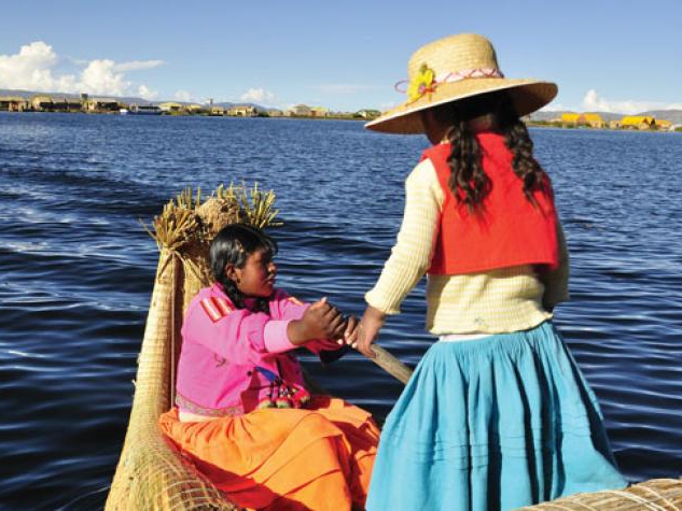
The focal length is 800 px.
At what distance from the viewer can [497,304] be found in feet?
8.51

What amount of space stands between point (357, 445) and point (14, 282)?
7.91 metres

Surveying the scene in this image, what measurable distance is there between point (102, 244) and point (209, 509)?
11024 millimetres

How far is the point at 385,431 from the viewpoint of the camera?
2.75 m

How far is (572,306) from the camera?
10.0m

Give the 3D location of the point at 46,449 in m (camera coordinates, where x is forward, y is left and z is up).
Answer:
(5.62, 2.08, -1.37)

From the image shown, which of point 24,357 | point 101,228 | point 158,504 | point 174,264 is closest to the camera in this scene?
point 158,504

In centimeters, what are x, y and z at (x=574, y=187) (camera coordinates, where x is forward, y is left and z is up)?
(2828, -813, 236)

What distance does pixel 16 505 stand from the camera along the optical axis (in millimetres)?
4888

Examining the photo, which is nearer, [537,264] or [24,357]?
[537,264]

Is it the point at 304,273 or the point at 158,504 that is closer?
the point at 158,504

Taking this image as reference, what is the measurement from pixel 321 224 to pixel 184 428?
13.1 m

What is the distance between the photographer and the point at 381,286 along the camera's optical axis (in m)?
2.50

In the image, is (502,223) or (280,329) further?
(280,329)

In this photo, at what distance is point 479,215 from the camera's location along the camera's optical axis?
2434 millimetres

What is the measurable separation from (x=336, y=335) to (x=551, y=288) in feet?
2.67

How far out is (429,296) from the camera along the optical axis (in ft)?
8.70

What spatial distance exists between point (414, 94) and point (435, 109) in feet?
0.33

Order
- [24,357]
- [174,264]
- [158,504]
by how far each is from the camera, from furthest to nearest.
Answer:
[24,357], [174,264], [158,504]

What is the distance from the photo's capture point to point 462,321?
2593mm

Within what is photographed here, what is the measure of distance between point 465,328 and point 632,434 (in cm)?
422

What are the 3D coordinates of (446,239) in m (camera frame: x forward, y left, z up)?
(2.46, -0.32, 0.05)

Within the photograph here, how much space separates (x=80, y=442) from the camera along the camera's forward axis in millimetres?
5778
